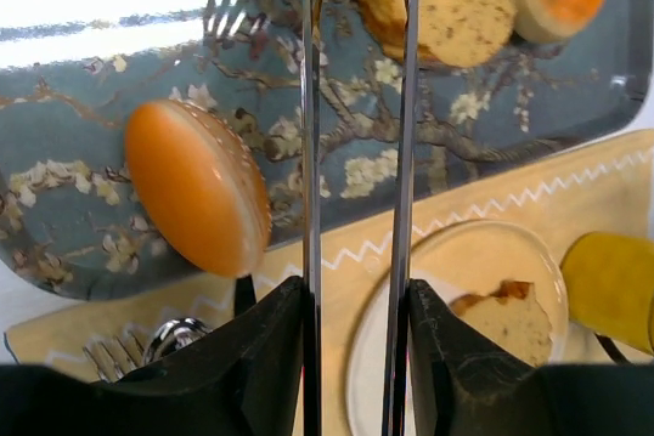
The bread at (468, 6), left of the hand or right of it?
right

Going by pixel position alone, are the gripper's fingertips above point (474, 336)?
yes

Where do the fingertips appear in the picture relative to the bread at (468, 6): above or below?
below

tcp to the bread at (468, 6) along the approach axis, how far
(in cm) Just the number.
18.2

